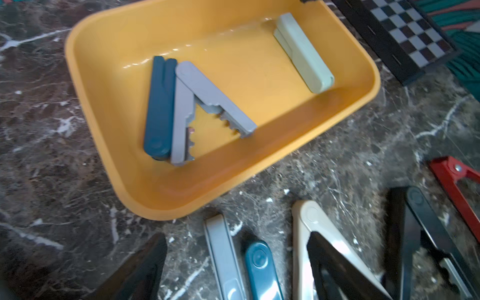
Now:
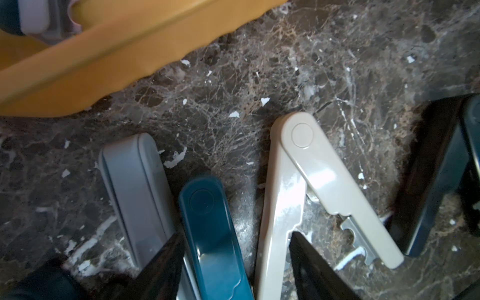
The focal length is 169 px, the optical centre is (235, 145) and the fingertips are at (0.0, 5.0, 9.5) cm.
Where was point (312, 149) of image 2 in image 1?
[319, 223]
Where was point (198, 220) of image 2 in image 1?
[258, 271]
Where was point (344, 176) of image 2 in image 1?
[343, 242]
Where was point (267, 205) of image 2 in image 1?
[296, 264]
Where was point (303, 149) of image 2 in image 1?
[314, 223]
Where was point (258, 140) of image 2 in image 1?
[285, 216]
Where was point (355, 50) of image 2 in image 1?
[334, 160]
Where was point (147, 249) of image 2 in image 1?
[230, 290]
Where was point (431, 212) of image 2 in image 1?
[407, 268]
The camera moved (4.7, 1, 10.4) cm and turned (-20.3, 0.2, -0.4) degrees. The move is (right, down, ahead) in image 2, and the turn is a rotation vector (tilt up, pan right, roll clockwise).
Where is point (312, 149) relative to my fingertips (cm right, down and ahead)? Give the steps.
In image 1: (319, 223)
Lens distortion: small, but non-square pixels can throw off triangulation
Depth by eye ≈ 12.1 cm
Right of the camera = (x − centre x) × depth / focal length = (312 − 235) × 12.1 / 169 = 5.5 cm
Down from the camera = (y − centre y) × depth / focal length = (149 − 145) × 12.1 / 169 = 0.3 cm
From the fingertips = (right, down, depth) − fingertips = (5.5, 0.3, 12.1) − (0.0, 5.0, 9.5) = (5.5, -4.7, 2.6) cm
Between the fingers? no
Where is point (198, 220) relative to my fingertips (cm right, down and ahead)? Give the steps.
In image 1: (258, 271)
Lens distortion: small
With the camera's turn undone = (258, 271) rotated by (20.3, -0.2, 0.4) degrees = (253, 195)
Disparity in x = 253 − 198 = 55 px
Pixels from centre = 253 − 235 = 18 px
Depth = (focal length × move right − pixels from centre × move ahead) / disparity = (169 × 4.7 − 18 × 10.4) / 55 = (794.3 − 187.2) / 55 = 607.1 / 55 = 11.0 cm
Right of the camera ≈ -2.4 cm
Down from the camera ≈ 4.6 cm
From the fingertips = (right, down, depth) − fingertips = (-2.4, 4.6, 11.0) − (0.0, 5.0, 9.5) = (-2.4, -0.4, 1.5) cm
Between the fingers? no
